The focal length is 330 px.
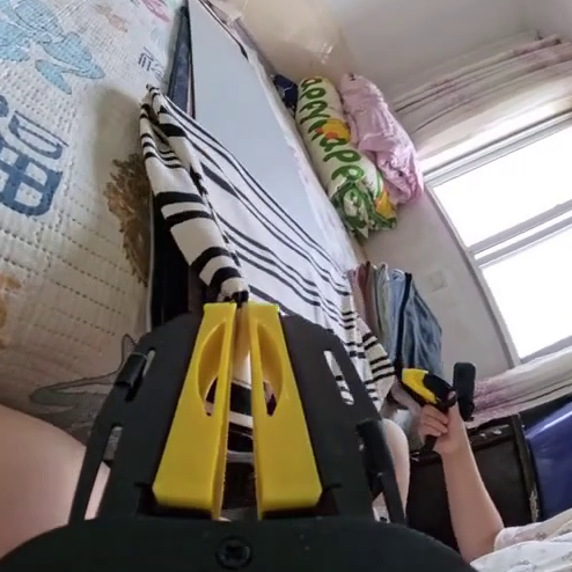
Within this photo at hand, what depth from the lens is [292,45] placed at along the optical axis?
3040mm

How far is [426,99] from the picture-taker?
328.2 centimetres

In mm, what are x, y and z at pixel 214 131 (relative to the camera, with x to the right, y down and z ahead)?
(-159, -366, 709)

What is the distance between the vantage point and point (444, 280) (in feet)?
8.755

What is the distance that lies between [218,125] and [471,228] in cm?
312.3

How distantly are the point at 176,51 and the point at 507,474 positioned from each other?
80.03 inches

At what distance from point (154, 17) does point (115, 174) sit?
2.782 ft

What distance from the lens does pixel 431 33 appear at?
115.30 inches

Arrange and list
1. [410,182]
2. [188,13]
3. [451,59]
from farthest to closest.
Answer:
1. [451,59]
2. [410,182]
3. [188,13]

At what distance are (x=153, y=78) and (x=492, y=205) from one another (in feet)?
11.422

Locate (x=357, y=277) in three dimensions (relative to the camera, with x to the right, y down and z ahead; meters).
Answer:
(0.363, -0.046, 1.649)

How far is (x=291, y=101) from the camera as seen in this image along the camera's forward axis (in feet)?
9.871

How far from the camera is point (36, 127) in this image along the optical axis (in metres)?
0.270

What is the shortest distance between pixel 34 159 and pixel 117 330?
201mm

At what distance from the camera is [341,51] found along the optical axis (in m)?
3.188

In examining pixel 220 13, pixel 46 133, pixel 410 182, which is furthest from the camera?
pixel 410 182

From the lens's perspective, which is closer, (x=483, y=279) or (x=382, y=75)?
(x=483, y=279)

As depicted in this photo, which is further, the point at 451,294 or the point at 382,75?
the point at 382,75

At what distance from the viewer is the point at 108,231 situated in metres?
0.317

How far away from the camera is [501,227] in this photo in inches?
114.15

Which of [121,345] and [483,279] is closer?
[121,345]

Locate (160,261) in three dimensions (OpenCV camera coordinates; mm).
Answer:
(-146, -30, 363)

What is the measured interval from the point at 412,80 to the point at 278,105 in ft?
7.127
